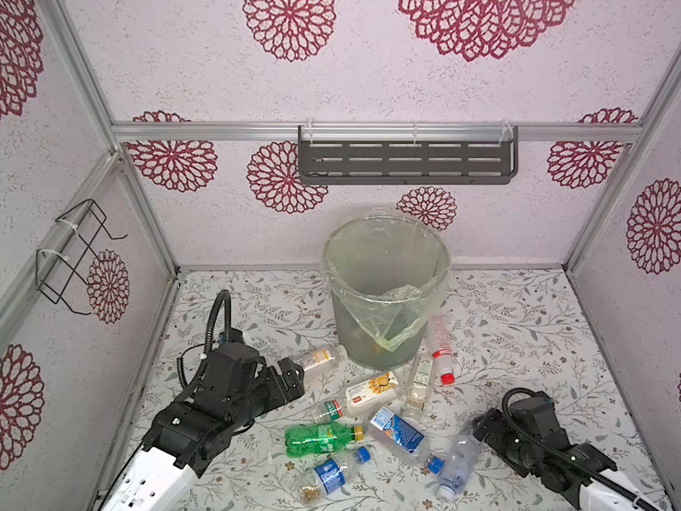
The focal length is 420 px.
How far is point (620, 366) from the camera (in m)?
1.074
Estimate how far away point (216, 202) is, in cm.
110.4
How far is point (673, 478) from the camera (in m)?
0.894
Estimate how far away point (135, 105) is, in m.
0.912
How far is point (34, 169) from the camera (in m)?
0.743
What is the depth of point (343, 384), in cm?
99.5
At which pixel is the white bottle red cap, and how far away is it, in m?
(438, 334), 1.020 m
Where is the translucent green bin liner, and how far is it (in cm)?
(400, 264), 97.0 cm
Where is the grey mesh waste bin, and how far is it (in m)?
(386, 284), 0.809 m
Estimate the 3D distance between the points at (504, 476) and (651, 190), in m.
0.721
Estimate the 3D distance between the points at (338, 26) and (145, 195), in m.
0.626
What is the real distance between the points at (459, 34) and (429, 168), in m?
0.256
